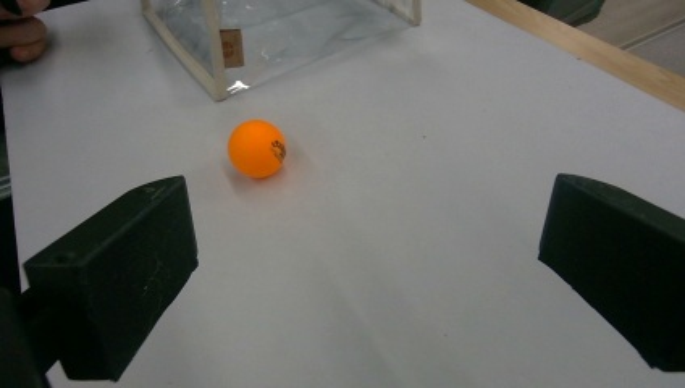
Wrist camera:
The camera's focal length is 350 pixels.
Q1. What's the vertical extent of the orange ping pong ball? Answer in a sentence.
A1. The orange ping pong ball stands 1.5 inches high.

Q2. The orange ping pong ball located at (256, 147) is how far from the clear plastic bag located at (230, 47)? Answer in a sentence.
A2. Between the clear plastic bag located at (230, 47) and the orange ping pong ball located at (256, 147), the distance is 4.5 inches.

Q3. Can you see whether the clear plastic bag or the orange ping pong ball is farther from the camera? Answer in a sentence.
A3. From the camera's viewpoint, the farther of the clear plastic bag and the orange ping pong ball is the clear plastic bag.

